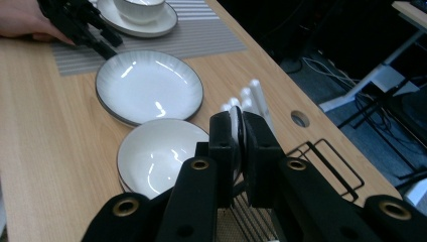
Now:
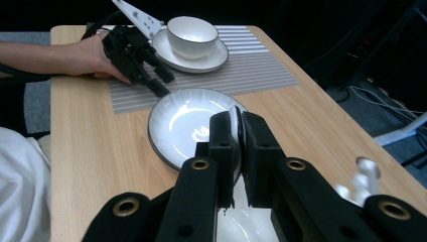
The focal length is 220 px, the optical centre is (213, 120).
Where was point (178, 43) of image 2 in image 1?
[125, 7]
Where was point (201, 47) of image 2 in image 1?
[149, 11]
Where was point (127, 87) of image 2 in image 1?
[72, 50]
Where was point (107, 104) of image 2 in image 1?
[51, 66]
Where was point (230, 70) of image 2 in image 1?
[179, 35]
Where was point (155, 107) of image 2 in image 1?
[102, 68]
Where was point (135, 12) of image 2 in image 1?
out of view
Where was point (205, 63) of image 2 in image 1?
[155, 27]
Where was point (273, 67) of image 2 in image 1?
[222, 33]
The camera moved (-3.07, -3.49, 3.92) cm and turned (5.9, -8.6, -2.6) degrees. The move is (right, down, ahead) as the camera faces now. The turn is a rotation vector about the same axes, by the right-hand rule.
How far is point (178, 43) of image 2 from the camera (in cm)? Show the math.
Same point in image 1: (125, 7)
Lens distortion: small
Corrected for the turn = (125, 7) rotated by (-5.9, 8.6, 2.6) degrees = (169, 36)
Shift in x = 169 - 178 = -9 px, too small to triangulate
Estimated depth: about 46.0 cm
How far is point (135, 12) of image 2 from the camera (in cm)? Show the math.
Same point in image 1: out of view, so can't triangulate
Estimated depth: about 31.9 cm
